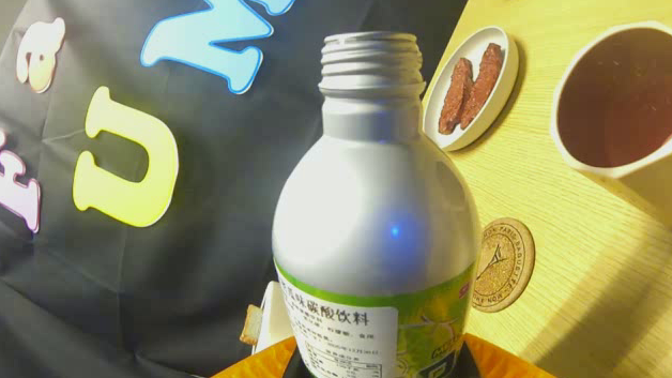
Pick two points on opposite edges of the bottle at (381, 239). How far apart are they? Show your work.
Real size: about 5.6 cm
Endpoints: (274, 224), (476, 253)
Size in the image = sqrt((476 - 274)^2 + (253 - 224)^2) = 204 px
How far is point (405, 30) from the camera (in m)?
0.69
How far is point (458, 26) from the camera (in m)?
0.66
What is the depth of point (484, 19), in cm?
55.6
